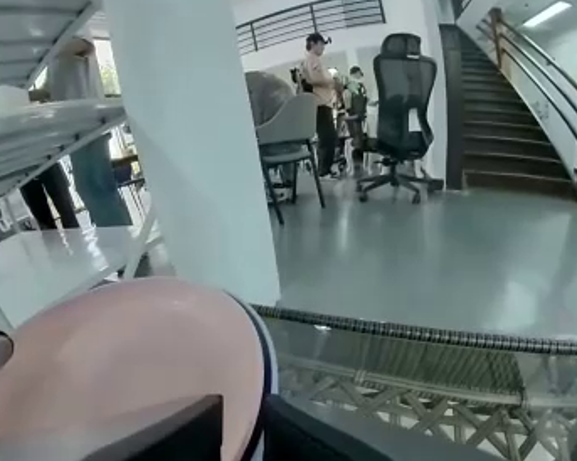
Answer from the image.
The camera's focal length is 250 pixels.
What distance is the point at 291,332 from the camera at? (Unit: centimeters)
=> ~22.9 cm
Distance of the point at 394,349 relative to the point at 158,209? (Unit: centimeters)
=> ~60.3 cm
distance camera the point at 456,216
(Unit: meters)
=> ~1.499 m
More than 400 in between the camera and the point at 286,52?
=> no
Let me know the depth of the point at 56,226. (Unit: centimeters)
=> ~146.2 cm
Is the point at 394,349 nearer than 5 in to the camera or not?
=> no
